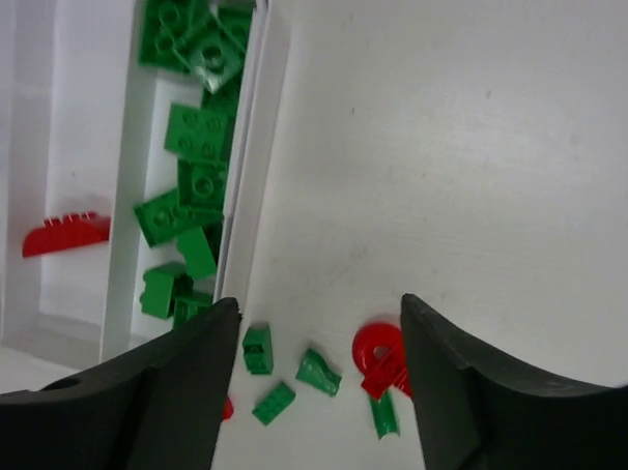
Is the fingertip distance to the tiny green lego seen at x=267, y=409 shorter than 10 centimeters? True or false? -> false
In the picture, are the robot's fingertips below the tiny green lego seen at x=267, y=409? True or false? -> false
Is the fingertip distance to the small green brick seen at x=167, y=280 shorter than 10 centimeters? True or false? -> false
